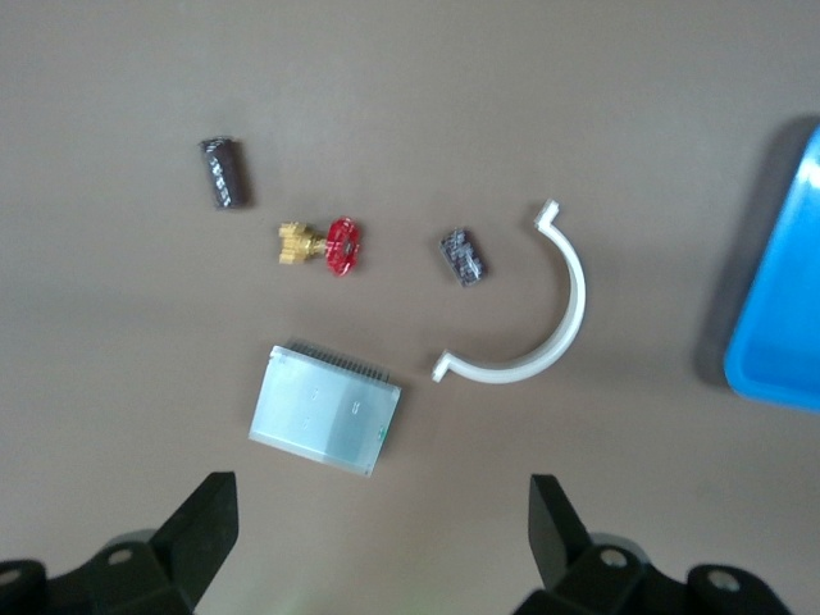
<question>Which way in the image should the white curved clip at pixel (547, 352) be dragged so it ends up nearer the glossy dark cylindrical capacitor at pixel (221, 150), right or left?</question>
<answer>Left.</answer>
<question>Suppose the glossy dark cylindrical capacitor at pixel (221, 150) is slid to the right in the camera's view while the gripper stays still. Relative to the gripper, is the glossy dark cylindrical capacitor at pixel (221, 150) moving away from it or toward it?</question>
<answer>Toward it.</answer>
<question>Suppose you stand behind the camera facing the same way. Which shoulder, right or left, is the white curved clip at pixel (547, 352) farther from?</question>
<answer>Left.</answer>
